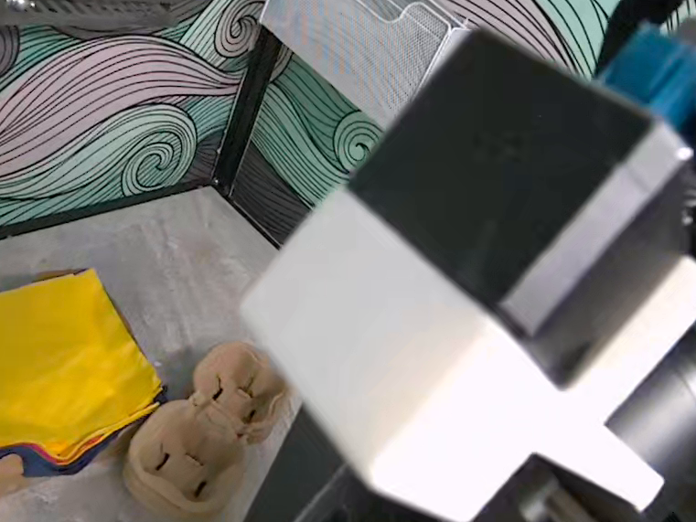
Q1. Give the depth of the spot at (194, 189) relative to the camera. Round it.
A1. 107cm

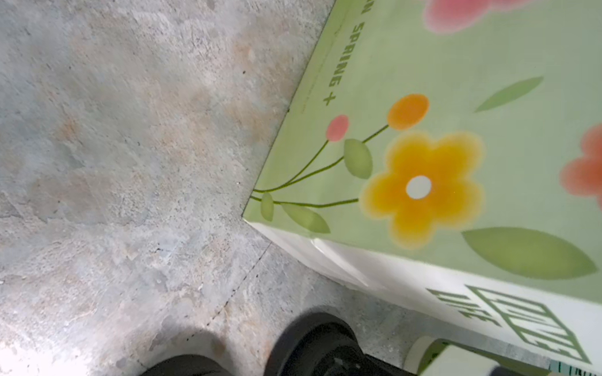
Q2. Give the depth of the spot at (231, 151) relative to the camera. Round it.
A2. 21cm

